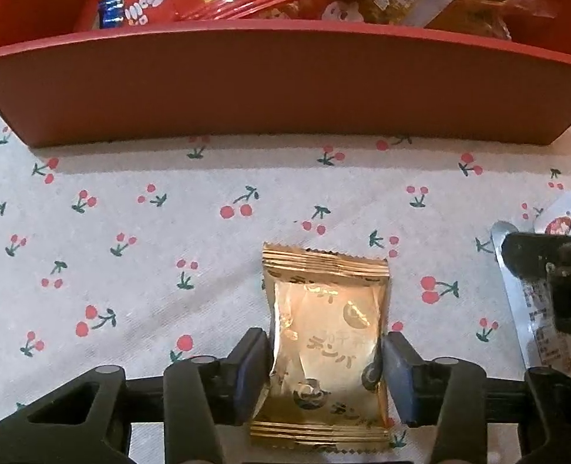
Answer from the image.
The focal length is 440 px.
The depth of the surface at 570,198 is 178 millimetres.
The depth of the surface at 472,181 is 198 millimetres.
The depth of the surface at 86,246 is 178 millimetres.
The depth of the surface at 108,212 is 185 millimetres.
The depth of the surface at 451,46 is 144 millimetres.
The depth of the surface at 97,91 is 163 millimetres.
